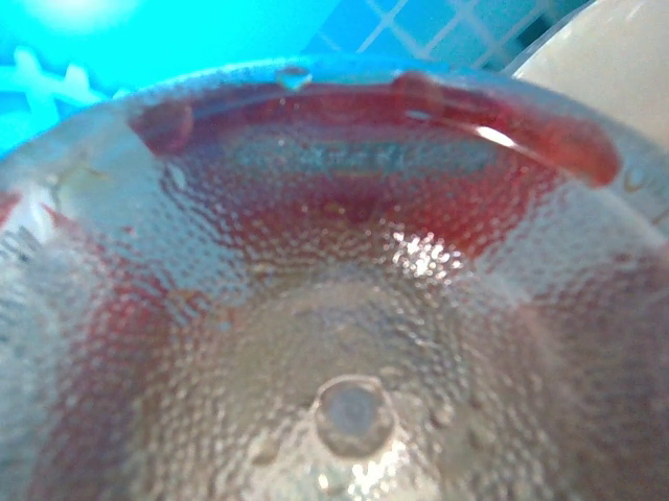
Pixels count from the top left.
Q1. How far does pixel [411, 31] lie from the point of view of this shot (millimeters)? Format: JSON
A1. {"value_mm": 282}

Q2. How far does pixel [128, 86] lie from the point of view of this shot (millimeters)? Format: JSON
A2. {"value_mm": 320}

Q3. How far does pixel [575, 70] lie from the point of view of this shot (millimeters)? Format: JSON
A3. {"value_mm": 250}

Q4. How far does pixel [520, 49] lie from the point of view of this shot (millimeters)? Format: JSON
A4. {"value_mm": 286}

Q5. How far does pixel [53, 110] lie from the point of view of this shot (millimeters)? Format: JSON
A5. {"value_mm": 338}

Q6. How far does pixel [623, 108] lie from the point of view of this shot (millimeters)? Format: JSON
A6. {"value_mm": 263}

